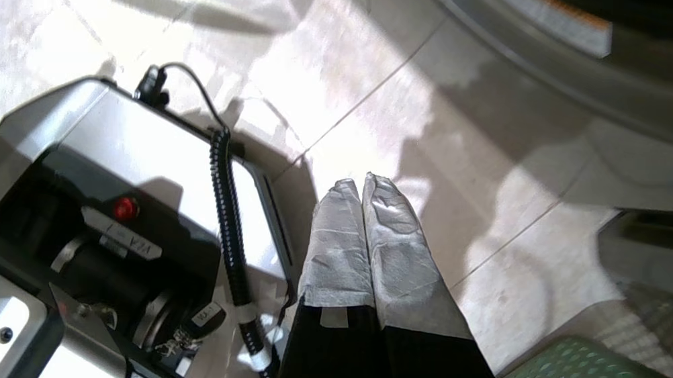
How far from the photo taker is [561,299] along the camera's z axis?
2.333 ft

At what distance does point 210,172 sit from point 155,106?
0.511 feet

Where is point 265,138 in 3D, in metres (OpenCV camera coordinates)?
(-0.124, -0.089, 0.771)

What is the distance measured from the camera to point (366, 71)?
0.749 meters

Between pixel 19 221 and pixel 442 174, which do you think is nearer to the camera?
pixel 19 221

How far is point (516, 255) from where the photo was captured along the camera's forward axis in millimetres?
719

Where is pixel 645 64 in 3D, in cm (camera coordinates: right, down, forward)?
(23.9, -9.7, 34.5)

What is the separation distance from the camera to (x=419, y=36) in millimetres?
735

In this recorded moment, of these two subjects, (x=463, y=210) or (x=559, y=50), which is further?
(x=463, y=210)

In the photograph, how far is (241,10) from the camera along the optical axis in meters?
0.777

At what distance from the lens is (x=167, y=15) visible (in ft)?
2.608

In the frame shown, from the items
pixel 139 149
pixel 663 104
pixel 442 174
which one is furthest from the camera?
pixel 442 174

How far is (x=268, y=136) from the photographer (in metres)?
0.770

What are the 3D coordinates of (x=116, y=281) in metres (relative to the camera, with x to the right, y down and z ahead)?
(-0.273, 0.115, 0.529)

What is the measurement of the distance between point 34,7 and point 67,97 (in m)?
0.438

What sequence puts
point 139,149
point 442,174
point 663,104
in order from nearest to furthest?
point 663,104 < point 139,149 < point 442,174

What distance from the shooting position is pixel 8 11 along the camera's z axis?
0.841 metres

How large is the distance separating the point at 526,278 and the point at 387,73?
41.0 centimetres

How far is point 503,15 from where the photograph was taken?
41.5 centimetres

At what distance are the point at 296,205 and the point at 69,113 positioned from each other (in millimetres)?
366

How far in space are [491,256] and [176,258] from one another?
0.493 m

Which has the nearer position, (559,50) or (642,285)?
(559,50)

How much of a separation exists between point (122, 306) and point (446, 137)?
0.544 metres
